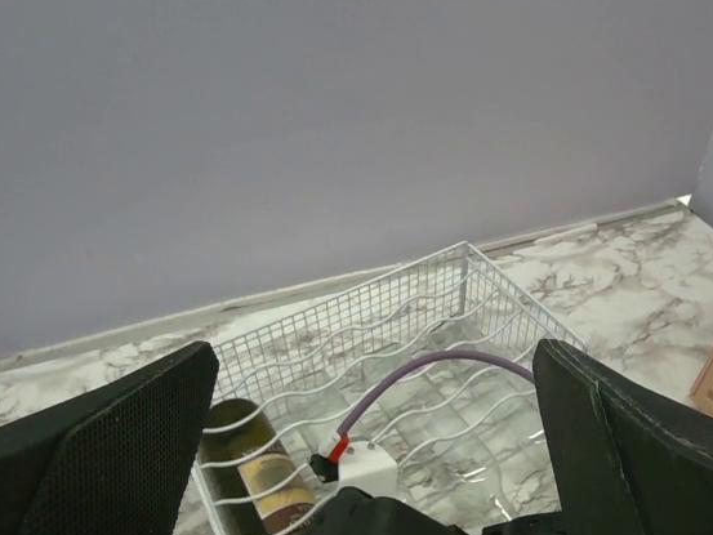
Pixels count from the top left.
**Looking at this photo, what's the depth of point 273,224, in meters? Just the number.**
0.780

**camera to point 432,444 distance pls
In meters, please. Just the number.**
0.615

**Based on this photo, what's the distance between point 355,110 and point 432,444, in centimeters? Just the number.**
41.6

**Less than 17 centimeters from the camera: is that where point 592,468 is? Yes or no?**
yes

